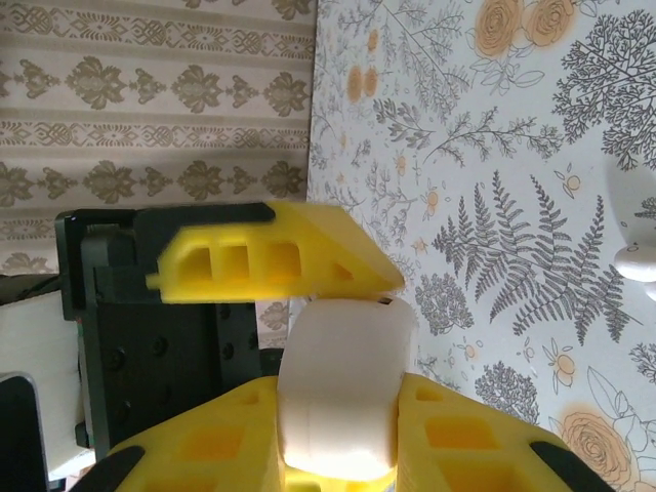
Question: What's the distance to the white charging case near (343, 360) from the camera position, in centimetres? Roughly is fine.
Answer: 8 centimetres

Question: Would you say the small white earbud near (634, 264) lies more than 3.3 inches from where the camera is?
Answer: yep

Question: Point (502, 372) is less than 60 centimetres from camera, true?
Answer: yep

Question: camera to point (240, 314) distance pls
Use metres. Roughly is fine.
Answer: 0.16 metres

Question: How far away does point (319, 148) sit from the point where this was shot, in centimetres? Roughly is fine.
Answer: 57 centimetres

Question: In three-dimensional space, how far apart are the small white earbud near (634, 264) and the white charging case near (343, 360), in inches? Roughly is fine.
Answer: 6 inches

